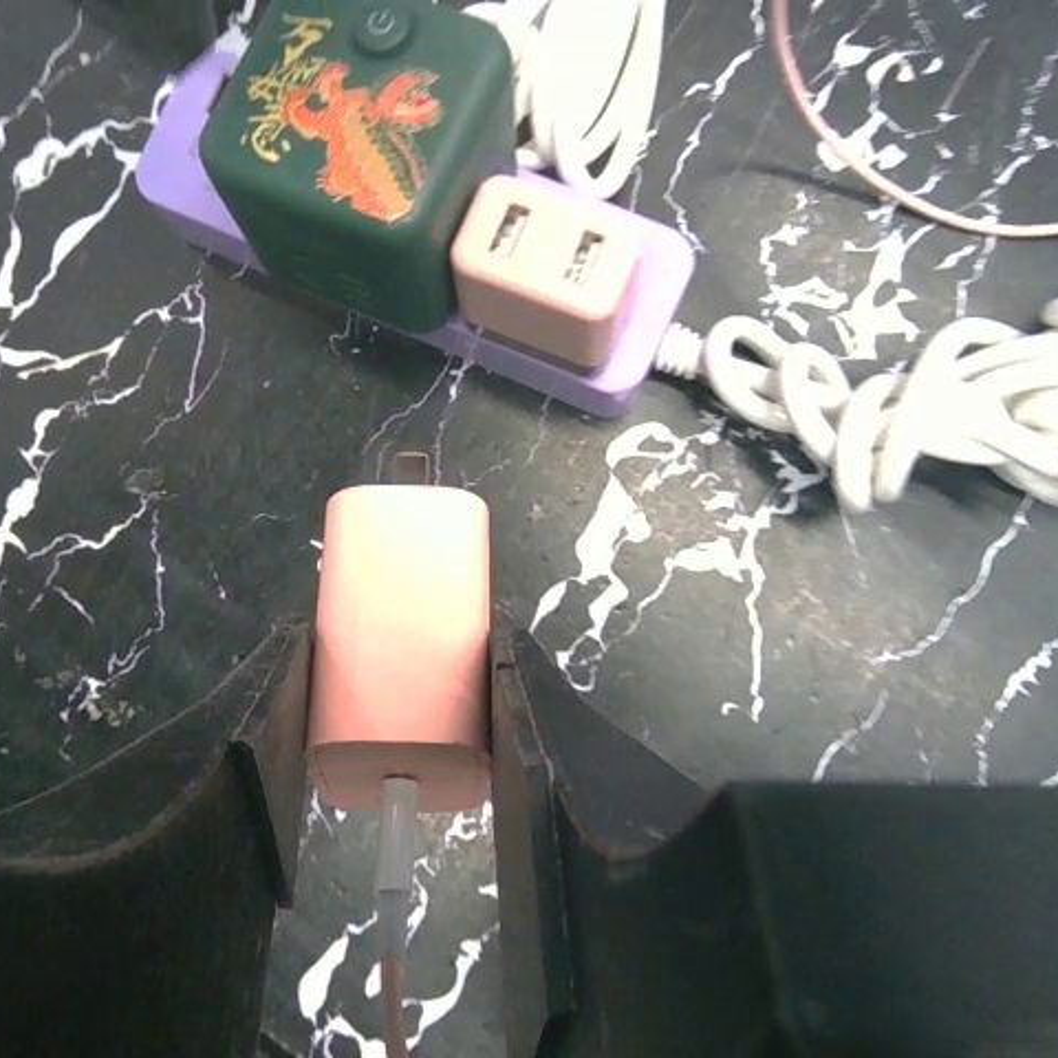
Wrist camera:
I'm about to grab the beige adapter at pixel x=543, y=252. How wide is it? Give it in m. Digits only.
0.041
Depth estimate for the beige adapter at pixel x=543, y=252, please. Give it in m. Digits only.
0.213
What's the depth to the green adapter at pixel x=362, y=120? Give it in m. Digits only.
0.203
